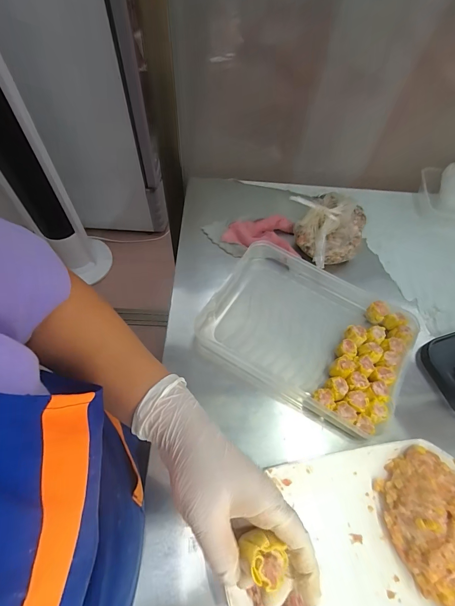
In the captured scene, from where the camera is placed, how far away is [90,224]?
1547mm

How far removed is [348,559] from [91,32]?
105.4 centimetres

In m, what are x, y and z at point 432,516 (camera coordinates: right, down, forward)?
(0.224, 0.234, 0.339)

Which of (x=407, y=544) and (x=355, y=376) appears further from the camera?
(x=355, y=376)

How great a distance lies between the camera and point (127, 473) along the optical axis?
0.34 m

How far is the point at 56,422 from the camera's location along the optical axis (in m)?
0.18

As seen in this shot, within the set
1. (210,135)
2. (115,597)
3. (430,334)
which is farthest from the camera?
(210,135)

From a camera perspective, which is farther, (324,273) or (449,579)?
(324,273)

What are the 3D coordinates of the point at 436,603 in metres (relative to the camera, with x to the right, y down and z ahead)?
(0.228, 0.328, 0.339)

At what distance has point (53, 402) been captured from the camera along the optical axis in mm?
179

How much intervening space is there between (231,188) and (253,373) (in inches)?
16.69

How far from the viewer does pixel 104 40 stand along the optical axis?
0.72m

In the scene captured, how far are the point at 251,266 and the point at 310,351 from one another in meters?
0.18

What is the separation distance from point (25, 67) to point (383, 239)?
3.606ft

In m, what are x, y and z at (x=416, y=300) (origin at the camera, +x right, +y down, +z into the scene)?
(0.344, -0.005, 0.565)

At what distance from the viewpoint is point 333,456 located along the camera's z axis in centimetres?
39.5

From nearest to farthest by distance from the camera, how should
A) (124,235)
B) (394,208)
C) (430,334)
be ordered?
(430,334) < (394,208) < (124,235)

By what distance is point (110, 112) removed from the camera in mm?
1047

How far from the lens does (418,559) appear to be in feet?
1.10

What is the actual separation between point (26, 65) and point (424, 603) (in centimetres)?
140.3

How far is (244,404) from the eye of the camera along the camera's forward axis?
17.81 inches

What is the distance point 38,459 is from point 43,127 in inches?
52.45

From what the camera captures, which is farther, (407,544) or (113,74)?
(113,74)
